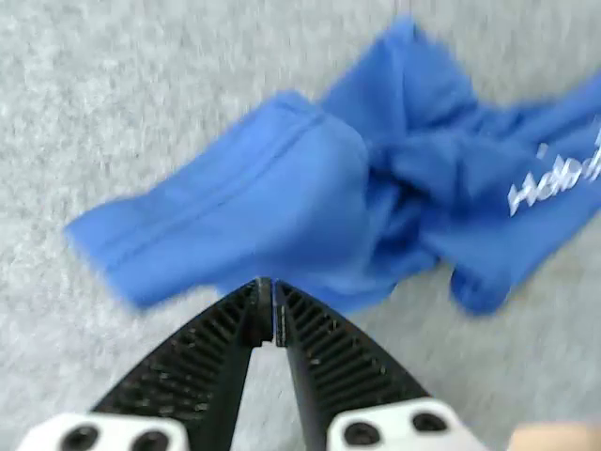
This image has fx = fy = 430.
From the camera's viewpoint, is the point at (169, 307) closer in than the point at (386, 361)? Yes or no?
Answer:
no
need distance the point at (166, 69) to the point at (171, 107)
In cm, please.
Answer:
I'd say 2.8 cm.
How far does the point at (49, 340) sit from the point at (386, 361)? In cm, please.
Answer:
They're about 28.2 cm apart.
